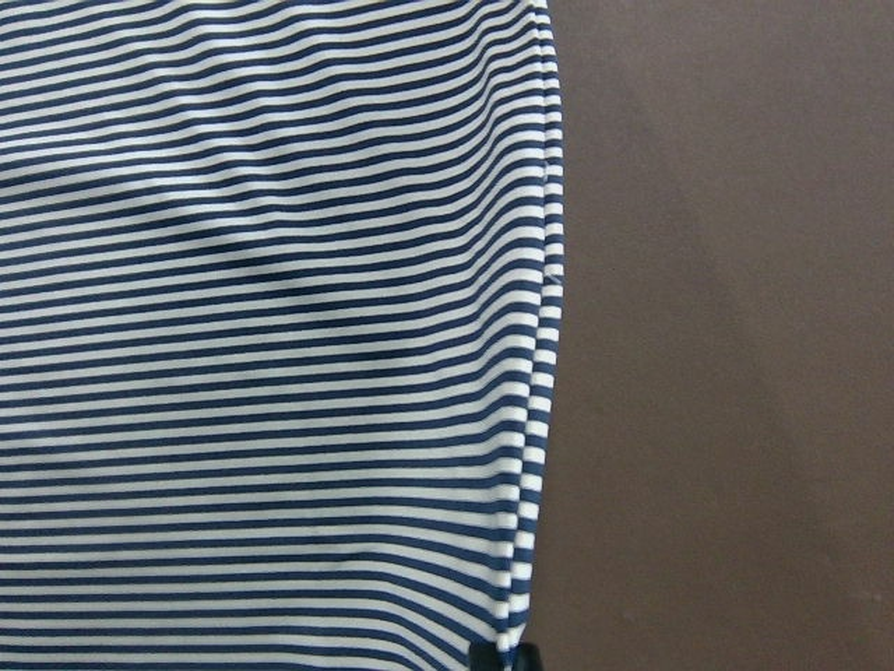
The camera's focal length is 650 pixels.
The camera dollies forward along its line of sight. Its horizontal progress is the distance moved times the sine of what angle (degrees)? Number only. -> 9
